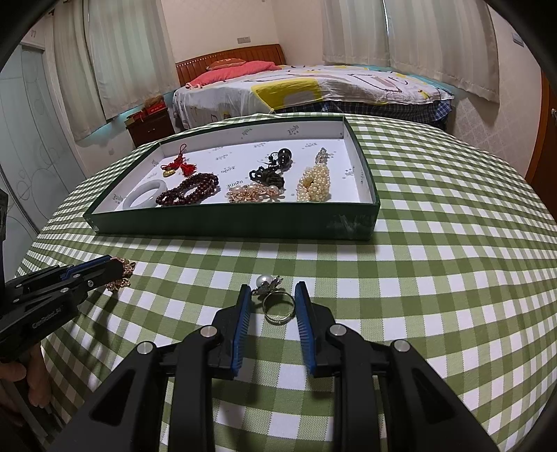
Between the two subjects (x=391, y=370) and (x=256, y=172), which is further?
(x=256, y=172)

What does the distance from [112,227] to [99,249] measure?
1.40 inches

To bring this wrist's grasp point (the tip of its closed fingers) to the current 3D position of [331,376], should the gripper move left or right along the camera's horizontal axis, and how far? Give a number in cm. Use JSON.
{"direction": "right", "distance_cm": 2.1}

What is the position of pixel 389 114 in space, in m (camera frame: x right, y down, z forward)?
(0.508, -0.533, 0.701)

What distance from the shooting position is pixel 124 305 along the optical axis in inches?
5.50

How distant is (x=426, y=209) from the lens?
0.531 ft

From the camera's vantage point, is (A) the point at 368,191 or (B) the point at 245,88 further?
(B) the point at 245,88

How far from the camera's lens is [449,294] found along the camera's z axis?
10.5cm

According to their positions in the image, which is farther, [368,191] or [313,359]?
[368,191]

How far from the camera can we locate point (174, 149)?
0.34 m

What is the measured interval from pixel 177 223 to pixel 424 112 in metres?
1.29

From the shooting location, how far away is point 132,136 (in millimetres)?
1613

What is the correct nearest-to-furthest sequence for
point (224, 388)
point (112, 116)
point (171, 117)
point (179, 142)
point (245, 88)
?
point (224, 388) < point (179, 142) < point (245, 88) < point (112, 116) < point (171, 117)

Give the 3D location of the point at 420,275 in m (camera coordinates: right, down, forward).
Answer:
(0.104, 0.026, 0.120)

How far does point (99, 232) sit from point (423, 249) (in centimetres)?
35.6

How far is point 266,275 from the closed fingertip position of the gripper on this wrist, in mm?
18

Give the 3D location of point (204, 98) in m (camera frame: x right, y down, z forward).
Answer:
(-0.323, -0.679, 0.834)

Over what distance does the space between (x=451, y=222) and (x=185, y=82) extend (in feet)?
8.59

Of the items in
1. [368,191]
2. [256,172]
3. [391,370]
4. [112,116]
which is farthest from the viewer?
[112,116]

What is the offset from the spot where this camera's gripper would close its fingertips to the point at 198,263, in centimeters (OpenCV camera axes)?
(-5.8, -1.7, 3.1)

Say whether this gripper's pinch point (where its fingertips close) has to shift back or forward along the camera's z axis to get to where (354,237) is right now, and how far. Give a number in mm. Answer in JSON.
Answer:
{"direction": "forward", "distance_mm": 20}

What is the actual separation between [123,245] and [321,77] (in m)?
0.70

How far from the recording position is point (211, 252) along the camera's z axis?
6.55 inches

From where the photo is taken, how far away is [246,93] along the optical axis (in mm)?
485

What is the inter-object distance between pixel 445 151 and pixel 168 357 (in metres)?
0.42

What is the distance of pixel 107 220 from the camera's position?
188 millimetres

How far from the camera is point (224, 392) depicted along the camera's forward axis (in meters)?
0.09
